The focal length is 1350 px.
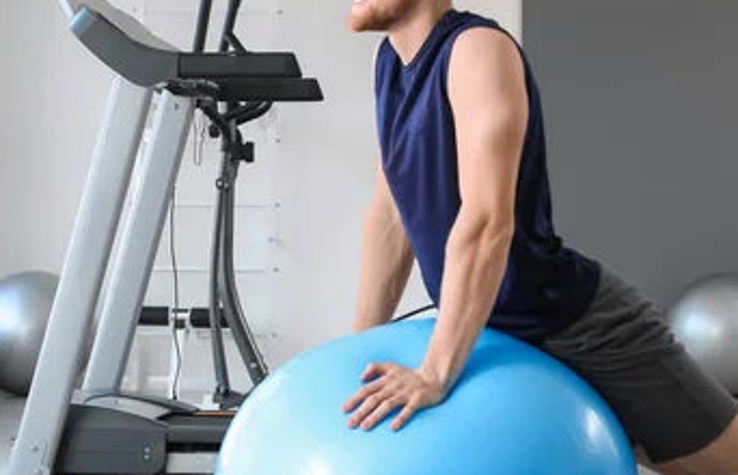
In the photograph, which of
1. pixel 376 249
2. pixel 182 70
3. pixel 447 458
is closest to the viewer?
pixel 447 458

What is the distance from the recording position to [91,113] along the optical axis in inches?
245

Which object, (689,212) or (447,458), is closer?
(447,458)

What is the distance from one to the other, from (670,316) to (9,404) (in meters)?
2.76

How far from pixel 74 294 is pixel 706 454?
1.51m

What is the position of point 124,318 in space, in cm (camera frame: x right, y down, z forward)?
(-59, 20, 328)

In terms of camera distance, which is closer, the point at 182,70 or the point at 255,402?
the point at 255,402

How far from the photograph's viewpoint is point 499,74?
1913 millimetres

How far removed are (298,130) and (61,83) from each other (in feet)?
3.63

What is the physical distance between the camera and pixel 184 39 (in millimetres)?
6240

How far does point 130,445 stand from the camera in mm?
3088

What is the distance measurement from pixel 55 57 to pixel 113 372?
3.23 metres

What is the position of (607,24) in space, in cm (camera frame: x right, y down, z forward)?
(110, -98, 618)

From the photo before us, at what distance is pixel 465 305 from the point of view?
1874 millimetres

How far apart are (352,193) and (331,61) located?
24.1 inches

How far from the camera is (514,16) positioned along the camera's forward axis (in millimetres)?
6167

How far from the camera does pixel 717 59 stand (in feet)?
20.2

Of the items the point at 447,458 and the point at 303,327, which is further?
the point at 303,327

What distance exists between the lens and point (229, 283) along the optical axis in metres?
4.14

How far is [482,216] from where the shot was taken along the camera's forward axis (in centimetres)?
188

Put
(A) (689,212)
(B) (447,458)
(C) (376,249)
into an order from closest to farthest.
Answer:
(B) (447,458) → (C) (376,249) → (A) (689,212)

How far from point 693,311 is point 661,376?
3.64m

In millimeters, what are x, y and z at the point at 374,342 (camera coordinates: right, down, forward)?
(8, 154, 1989)
